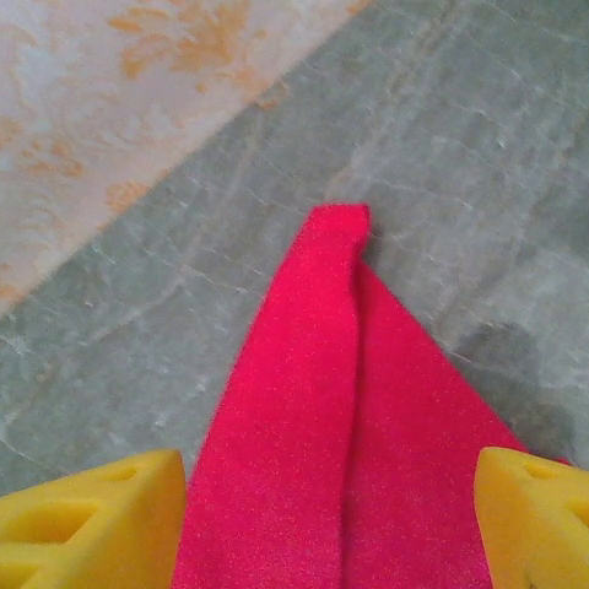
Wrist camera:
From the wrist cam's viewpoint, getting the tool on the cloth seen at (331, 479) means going down.
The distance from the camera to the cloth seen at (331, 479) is 15.3cm.
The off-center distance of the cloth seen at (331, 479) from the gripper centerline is 0.1cm to the right.
